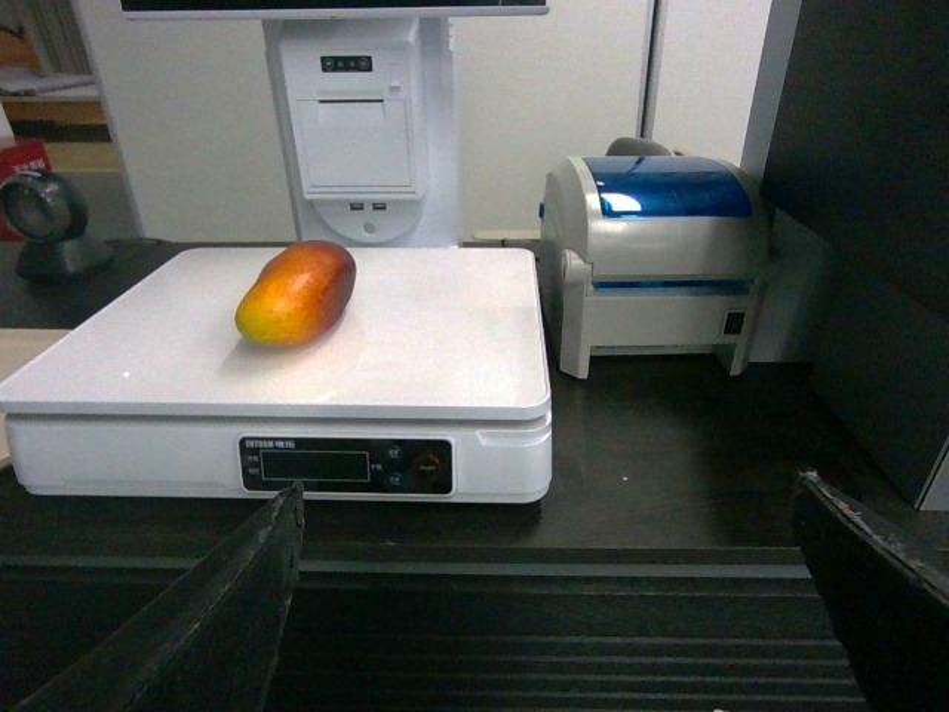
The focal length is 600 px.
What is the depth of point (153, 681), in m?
0.063
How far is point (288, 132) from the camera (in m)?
0.602
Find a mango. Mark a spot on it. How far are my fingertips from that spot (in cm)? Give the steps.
Where the fingertips would meet: at (538, 506), depth ≈ 10.1 cm
Mango: at (295, 294), depth ≈ 39.6 cm
Ahead = object depth − fingertip depth = 39.6 − 10.1 = 29.5 cm
Right of the fingertips ≈ -13.3 cm
Down from the fingertips ≈ -7.3 cm
Total distance = √(ahead² + right² + down²) = √(29.5² + (-13.3)² + (-7.3)²) = 33.2 cm
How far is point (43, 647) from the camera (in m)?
0.418
